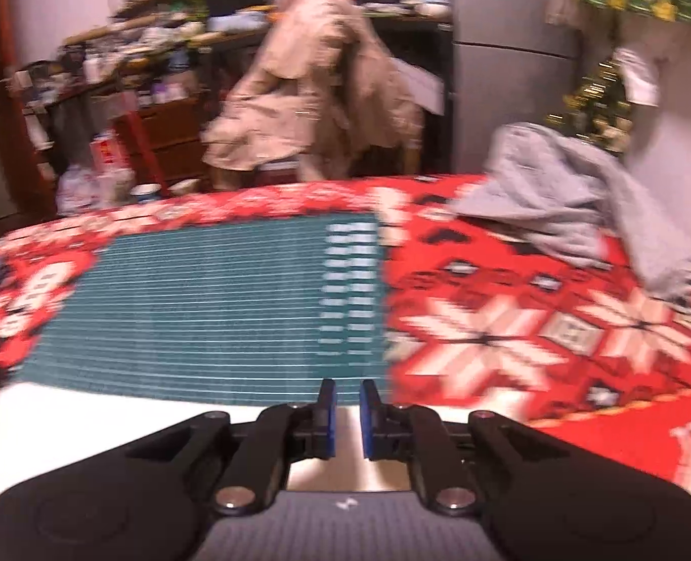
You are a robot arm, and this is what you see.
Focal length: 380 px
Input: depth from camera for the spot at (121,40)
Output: About 140.6 centimeters.
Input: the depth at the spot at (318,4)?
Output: About 75.9 centimeters.
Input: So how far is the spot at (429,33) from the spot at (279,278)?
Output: About 137.6 centimeters.
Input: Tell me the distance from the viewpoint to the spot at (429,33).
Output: About 119.6 centimeters.
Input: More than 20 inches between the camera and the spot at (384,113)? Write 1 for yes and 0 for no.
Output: 1
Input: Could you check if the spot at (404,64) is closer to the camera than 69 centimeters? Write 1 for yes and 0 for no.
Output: 0
